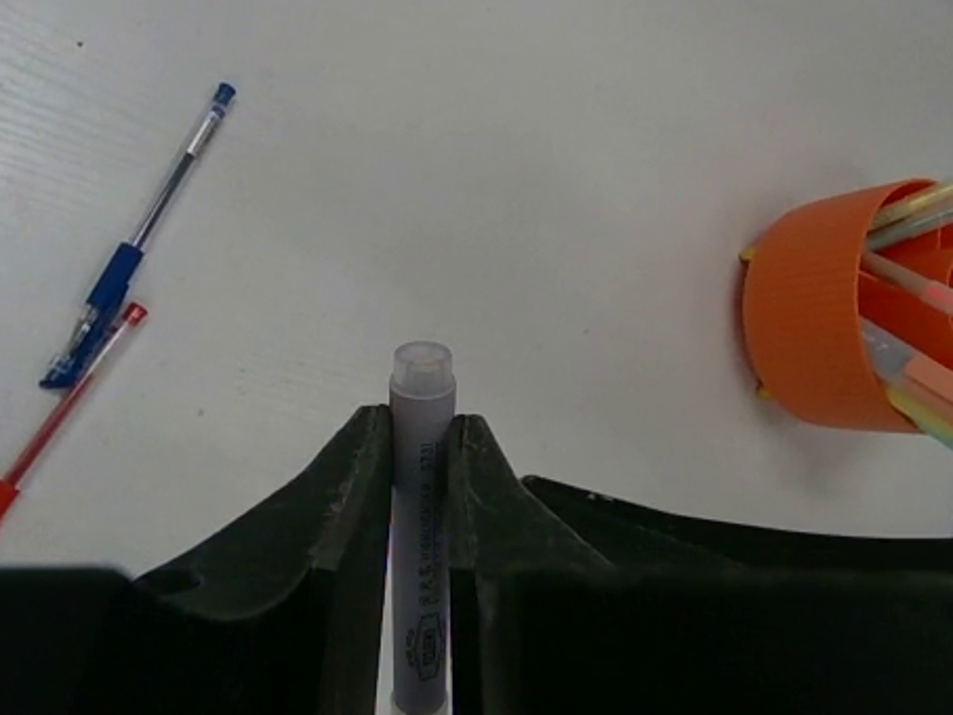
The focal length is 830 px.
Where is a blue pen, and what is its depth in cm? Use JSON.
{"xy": [108, 295], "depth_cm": 32.6}
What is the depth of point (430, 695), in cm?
16.6
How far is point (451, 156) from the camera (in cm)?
41.9
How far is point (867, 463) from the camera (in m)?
0.581
